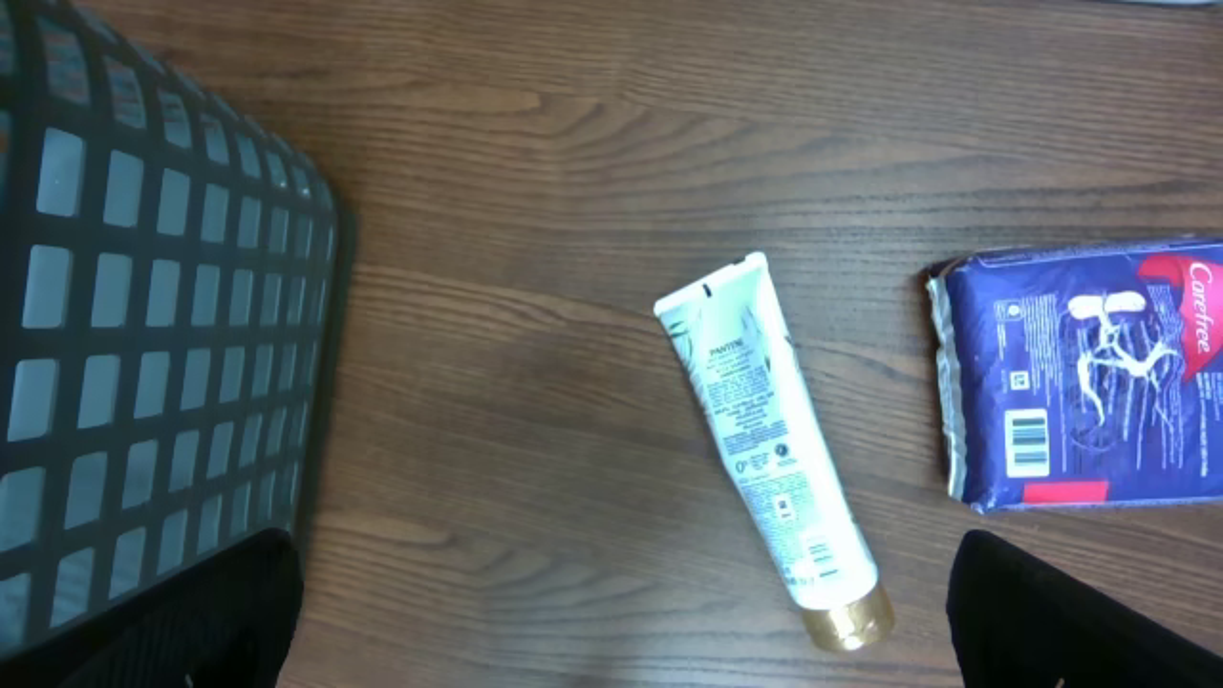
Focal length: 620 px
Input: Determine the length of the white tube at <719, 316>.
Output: 0.212 m
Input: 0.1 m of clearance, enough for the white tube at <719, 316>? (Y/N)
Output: Y
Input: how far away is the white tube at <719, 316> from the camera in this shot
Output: 0.347 m
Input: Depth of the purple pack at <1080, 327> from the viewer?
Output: 0.290 m
